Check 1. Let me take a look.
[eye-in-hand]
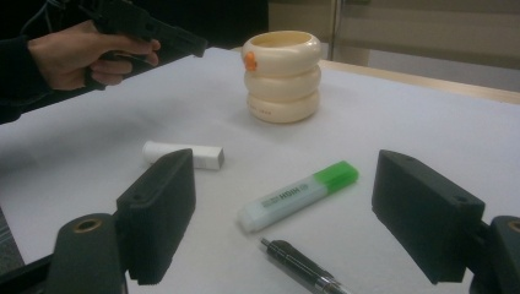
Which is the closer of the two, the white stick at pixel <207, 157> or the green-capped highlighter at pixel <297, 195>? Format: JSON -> {"value": "green-capped highlighter"}
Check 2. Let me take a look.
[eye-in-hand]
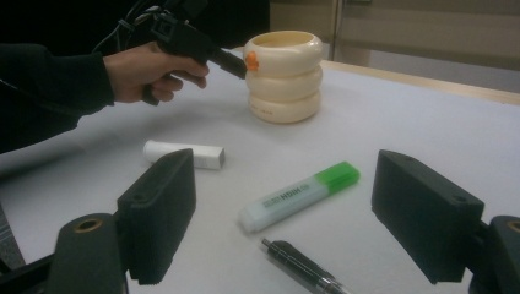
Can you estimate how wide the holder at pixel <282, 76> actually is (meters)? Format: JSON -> {"value_m": 0.096}
